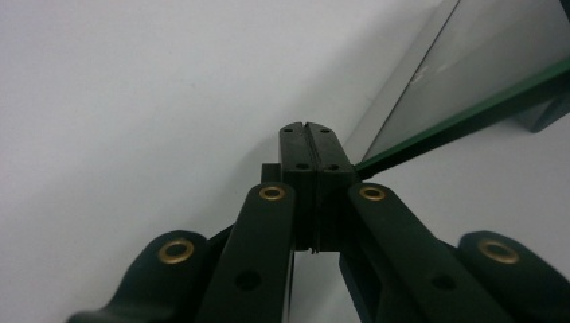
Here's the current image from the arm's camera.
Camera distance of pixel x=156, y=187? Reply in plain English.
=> From where the picture was taken, pixel x=156, y=187 is about 10.3 cm away.
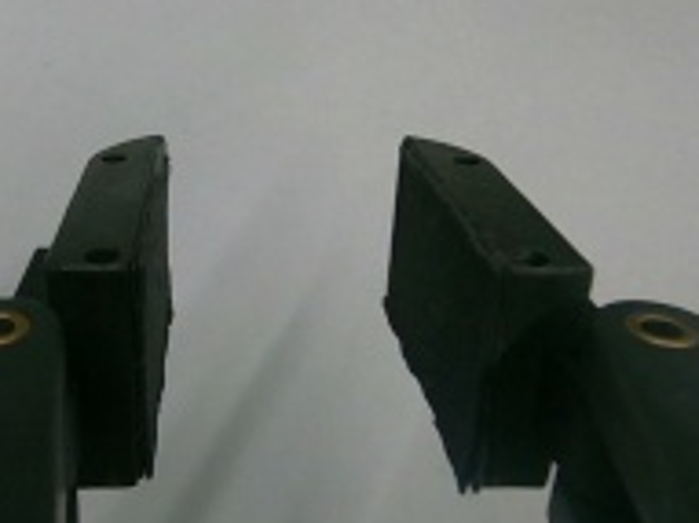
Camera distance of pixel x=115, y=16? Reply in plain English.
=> From where the picture was taken, pixel x=115, y=16 is about 17.8 cm away.
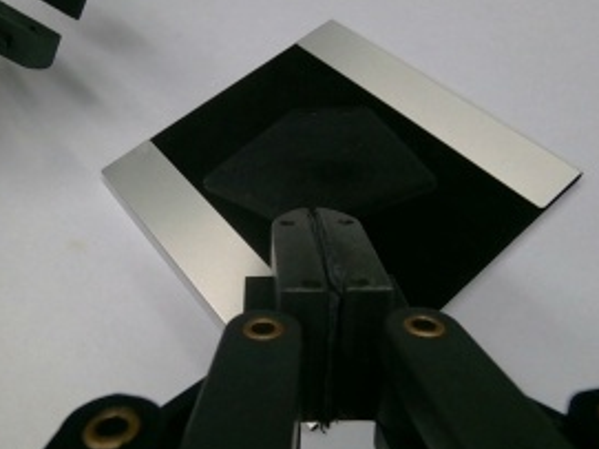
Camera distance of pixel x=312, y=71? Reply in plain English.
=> From where the picture was taken, pixel x=312, y=71 is about 26.3 cm away.
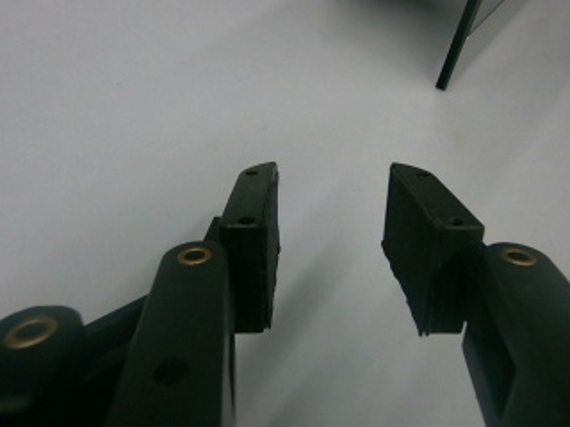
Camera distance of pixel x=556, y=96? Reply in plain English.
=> From where the picture was taken, pixel x=556, y=96 is about 20.1 cm away.
